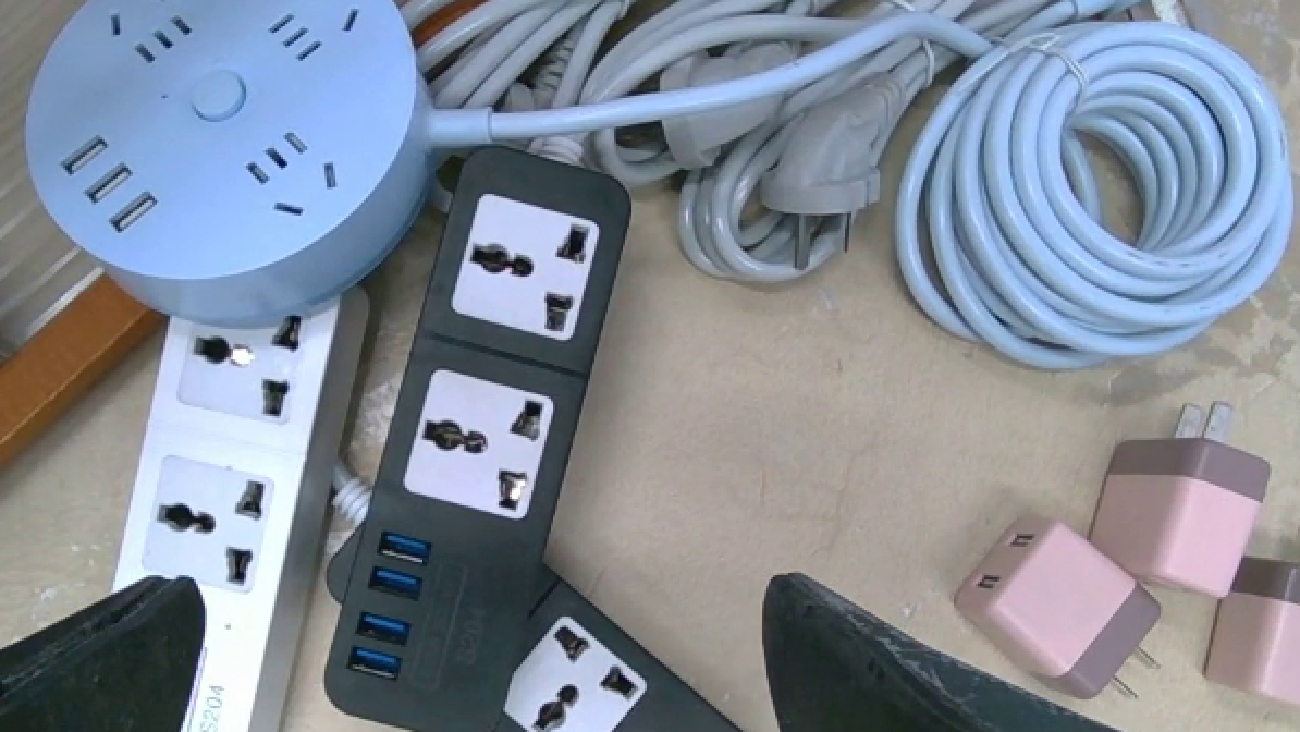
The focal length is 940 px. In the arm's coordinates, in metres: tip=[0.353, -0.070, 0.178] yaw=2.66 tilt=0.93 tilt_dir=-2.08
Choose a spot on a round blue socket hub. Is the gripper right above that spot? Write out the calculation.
Round blue socket hub: at (225, 114)
Going straight down, the gripper lands at: (477, 570)
Gap right in the picture ≈ -0.068 m
Gap up in the picture ≈ 0.119 m
Picture right, in the arm's axes = (cos(yaw), sin(yaw)) = (cos(2.66), sin(2.66)) = (-0.886, 0.463)
Picture up, in the arm's axes = (-sin(yaw), cos(yaw)) = (-0.463, -0.886)
Move = gap right × picture right + gap up × picture up = -0.068 × (-0.886, 0.463) + 0.119 × (-0.463, -0.886) = (0.005, -0.137) m
New position = tip + move = (0.353, -0.070) + (0.005, -0.137) = (0.358, -0.207) m
Distance to move = √(0.005² + (-0.137)²) = 0.137 m
Lined up (within 0.02 m)? 0.137 ≥ 0.02, so no
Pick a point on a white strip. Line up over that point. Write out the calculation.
White strip: at (231, 528)
Going straight down, the gripper lands at: (477, 570)
Gap right in the picture ≈ -0.071 m
Gap up in the picture ≈ 0.010 m
Picture right, in the arm's axes = (cos(yaw), sin(yaw)) = (cos(2.66), sin(2.66)) = (-0.886, 0.463)
Picture up, in the arm's axes = (-sin(yaw), cos(yaw)) = (-0.463, -0.886)
Move = gap right × picture right + gap up × picture up = -0.071 × (-0.886, 0.463) + 0.010 × (-0.463, -0.886) = (0.058, -0.042) m
New position = tip + move = (0.353, -0.070) + (0.058, -0.042) = (0.411, -0.112) m
Distance to move = √(0.058² + (-0.042)²) = 0.072 m
Lined up to begin with (within 0.02 m)? 0.072 ≥ 0.02, so no
